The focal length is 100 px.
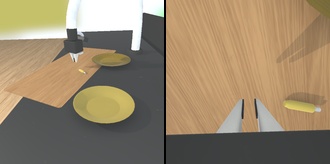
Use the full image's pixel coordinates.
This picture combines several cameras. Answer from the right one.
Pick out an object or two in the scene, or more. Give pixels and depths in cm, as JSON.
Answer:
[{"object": "plug", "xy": [301, 106], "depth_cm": 12.6}]

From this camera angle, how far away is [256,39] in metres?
0.105

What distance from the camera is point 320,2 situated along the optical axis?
0.080m

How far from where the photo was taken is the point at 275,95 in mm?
132

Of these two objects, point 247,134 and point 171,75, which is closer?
point 247,134

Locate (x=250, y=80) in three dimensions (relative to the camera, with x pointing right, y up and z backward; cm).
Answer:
(0.3, 0.1, -12.3)

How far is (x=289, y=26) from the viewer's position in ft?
0.333

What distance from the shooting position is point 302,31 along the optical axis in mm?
103

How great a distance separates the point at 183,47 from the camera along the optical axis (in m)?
0.107

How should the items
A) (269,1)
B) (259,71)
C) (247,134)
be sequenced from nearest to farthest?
(247,134) < (269,1) < (259,71)

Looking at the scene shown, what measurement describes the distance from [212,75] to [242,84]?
3.5cm

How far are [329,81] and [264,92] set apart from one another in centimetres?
7.8

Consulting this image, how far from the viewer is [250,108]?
0.139 meters

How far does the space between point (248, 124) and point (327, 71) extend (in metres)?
0.120

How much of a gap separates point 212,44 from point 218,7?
1.29 inches

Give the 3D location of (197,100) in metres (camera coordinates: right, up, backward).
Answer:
(-0.064, -0.024, -0.133)

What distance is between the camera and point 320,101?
0.136m

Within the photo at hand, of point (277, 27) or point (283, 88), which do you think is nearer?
point (277, 27)
